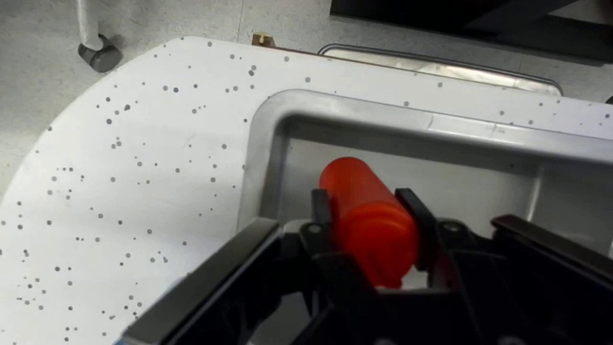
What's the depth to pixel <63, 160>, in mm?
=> 225 mm
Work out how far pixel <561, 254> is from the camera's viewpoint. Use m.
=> 0.109 m
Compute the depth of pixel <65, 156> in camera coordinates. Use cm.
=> 22.4 cm
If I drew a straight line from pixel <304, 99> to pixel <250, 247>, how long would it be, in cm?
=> 12.7 cm
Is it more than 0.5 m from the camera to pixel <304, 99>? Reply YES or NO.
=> NO
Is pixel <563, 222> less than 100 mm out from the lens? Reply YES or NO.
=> NO
